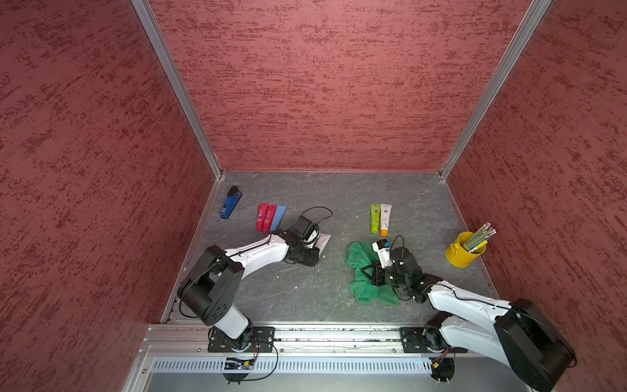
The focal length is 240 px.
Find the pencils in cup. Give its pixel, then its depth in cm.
(479, 239), 84.0 cm
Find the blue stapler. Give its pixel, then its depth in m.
(234, 196), 1.125 m
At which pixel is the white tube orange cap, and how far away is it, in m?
(386, 209), 1.069 m
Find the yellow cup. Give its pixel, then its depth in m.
(456, 255), 0.869 m
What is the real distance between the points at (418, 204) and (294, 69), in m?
0.79
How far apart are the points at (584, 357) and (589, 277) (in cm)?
20.9
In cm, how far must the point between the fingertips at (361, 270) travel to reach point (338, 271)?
9.2
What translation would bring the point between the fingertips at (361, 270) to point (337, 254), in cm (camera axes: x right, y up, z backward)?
-8.5, 3.8, -7.6
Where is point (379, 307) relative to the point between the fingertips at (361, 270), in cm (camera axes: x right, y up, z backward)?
5.3, -11.5, 4.6
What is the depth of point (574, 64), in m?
0.63
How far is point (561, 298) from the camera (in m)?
0.66
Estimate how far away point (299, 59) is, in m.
0.83
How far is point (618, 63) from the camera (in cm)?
54.0
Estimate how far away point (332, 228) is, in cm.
102.5
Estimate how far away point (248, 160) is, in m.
1.22
